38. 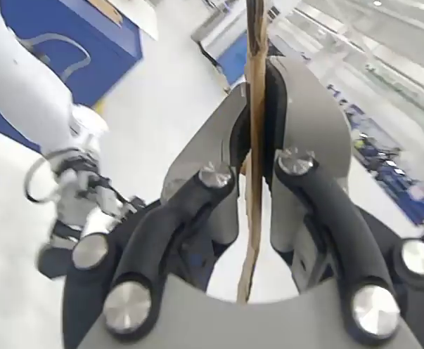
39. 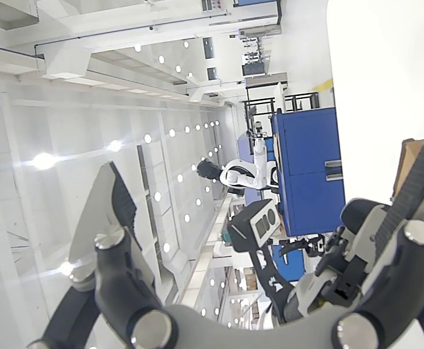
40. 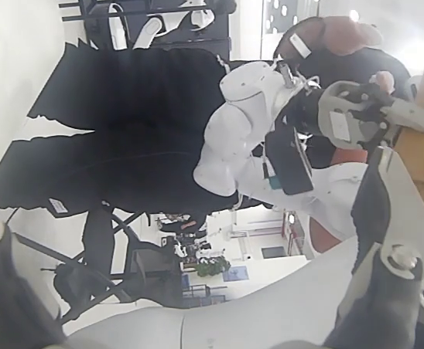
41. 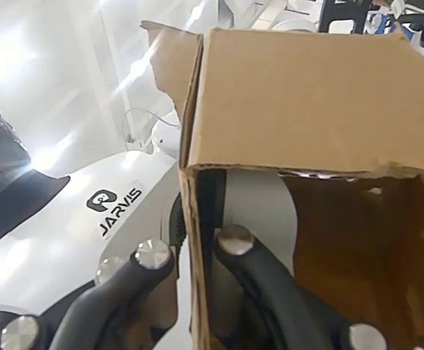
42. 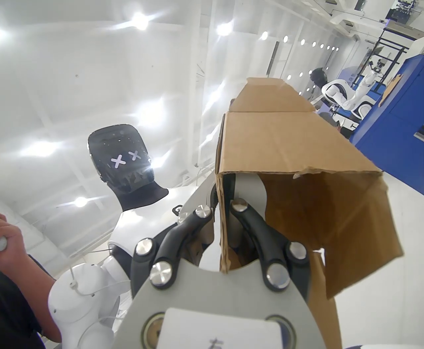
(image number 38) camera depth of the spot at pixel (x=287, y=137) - 0.098 m
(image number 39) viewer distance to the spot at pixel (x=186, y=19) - 3.903 m
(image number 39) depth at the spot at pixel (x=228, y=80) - 5.631 m
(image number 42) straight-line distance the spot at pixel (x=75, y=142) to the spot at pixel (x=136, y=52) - 2.209 m
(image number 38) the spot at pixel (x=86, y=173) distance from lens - 0.532 m
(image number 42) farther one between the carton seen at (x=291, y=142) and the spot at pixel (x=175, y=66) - The spot at pixel (x=175, y=66)
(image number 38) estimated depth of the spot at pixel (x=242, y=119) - 0.106 m
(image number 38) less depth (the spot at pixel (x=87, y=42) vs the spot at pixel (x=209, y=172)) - The spot at pixel (x=209, y=172)
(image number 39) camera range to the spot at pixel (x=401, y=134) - 0.372 m
